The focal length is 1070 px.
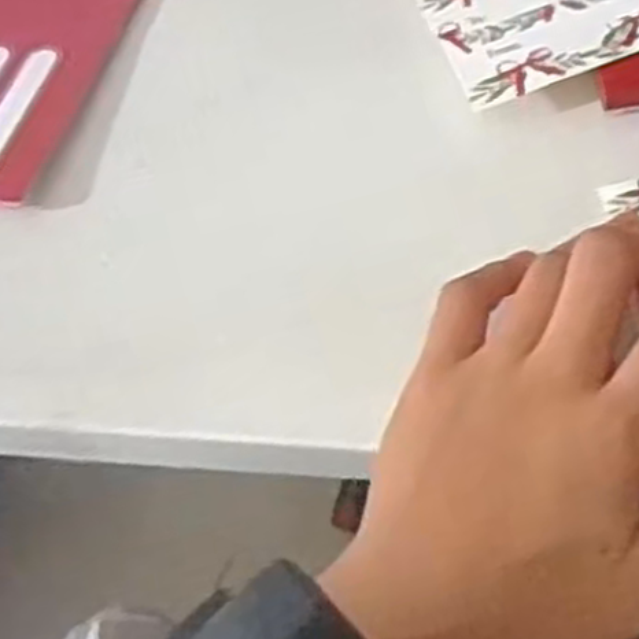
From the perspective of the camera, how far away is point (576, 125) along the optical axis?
34.4cm

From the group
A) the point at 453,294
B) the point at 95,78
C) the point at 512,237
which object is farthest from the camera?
the point at 95,78

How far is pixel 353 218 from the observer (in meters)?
0.35

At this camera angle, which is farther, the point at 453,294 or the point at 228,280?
the point at 228,280

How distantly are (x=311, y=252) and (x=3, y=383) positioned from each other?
0.329 feet

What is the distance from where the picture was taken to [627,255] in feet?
0.88

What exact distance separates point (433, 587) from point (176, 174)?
0.18 m

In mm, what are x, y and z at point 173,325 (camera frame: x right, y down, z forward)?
(-45, 1, 343)

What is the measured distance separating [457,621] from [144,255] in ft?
0.55

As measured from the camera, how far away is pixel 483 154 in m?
0.35

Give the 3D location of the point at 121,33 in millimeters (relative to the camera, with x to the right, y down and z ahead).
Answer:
(-74, -108, 405)

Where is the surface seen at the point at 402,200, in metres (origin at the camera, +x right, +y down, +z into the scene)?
(0.028, -0.040, 0.353)

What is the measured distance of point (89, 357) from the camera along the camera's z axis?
340mm

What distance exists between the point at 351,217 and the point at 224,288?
0.05 metres

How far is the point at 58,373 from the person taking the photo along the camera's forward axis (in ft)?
1.11

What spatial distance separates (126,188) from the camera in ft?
1.22

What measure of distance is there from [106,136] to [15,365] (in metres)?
0.09

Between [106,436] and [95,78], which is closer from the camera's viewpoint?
[106,436]

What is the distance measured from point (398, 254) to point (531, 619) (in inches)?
5.19

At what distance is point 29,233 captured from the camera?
365mm

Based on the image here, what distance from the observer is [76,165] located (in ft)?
1.24

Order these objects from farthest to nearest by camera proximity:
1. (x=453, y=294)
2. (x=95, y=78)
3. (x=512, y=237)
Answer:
(x=95, y=78), (x=512, y=237), (x=453, y=294)
